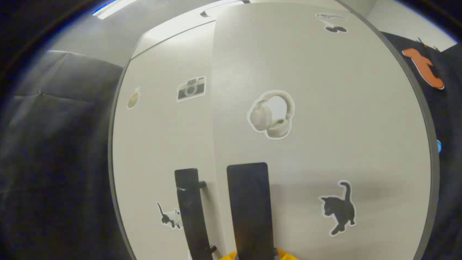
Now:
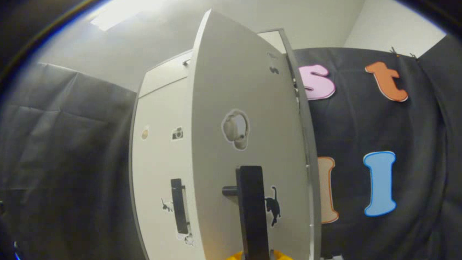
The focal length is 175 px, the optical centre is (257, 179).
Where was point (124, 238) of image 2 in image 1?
[120, 244]
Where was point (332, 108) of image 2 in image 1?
hidden
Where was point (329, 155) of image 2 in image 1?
hidden
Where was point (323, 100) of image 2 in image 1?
hidden
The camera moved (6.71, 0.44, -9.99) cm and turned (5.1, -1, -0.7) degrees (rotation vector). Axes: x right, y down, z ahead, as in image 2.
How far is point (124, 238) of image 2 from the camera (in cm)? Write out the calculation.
Match in image 1: (120, 244)
Lens distortion: too large to triangulate
Estimated depth ≈ 42.3 cm
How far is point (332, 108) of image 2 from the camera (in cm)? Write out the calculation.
Match in image 1: hidden, so can't triangulate
Estimated depth ≈ 33.7 cm
